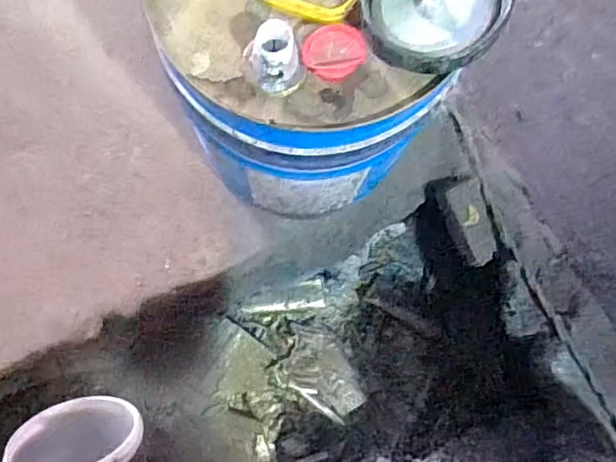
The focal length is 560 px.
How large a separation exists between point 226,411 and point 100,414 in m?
0.497

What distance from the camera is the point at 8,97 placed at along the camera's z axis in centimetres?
76.7

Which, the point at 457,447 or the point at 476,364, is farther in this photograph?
the point at 476,364

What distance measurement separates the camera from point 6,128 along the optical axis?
76.1cm

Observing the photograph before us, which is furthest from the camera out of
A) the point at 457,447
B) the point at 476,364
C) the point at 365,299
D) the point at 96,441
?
the point at 365,299

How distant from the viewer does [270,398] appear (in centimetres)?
90.5

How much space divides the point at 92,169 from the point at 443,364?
63.2 cm

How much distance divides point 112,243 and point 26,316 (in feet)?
0.492

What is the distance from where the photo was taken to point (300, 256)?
802 mm

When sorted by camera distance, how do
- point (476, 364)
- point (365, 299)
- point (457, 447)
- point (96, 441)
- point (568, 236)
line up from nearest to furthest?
point (96, 441)
point (568, 236)
point (457, 447)
point (476, 364)
point (365, 299)

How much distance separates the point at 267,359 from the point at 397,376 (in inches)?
8.81

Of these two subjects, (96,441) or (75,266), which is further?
(75,266)

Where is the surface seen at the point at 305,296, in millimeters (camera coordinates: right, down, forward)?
(-5, 113, 952)

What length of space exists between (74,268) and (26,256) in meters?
0.069

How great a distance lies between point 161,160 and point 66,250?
0.179 m

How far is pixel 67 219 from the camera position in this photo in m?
0.743

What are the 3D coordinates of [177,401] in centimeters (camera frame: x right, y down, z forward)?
(-22.1, 29.0, 91.5)

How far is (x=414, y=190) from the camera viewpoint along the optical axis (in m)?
0.827

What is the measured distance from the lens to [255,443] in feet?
2.898

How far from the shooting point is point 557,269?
0.745 m

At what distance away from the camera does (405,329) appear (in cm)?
97.4

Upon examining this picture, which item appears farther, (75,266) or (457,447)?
(457,447)

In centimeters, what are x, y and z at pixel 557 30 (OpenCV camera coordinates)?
(23.9, -19.3, 57.8)
